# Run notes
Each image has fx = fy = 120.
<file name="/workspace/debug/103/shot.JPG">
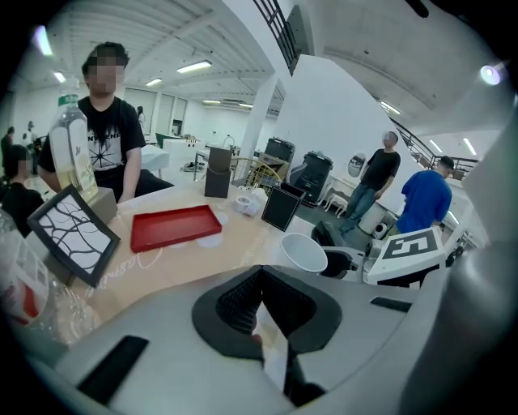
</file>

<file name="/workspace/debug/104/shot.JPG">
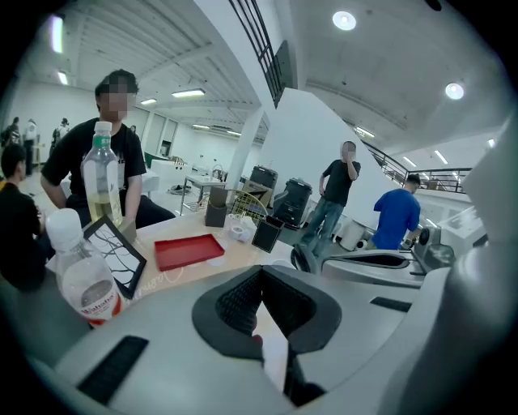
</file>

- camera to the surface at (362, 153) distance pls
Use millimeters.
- approx. 2568 mm
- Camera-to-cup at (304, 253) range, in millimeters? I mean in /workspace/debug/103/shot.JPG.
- approx. 192 mm
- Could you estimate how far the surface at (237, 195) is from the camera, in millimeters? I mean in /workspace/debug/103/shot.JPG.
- approx. 472 mm
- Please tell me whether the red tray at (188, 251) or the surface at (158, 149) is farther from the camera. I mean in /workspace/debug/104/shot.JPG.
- the surface at (158, 149)
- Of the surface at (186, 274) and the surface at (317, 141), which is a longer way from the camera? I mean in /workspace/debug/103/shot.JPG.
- the surface at (317, 141)
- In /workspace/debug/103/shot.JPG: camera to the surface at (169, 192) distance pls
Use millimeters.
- approx. 352 mm
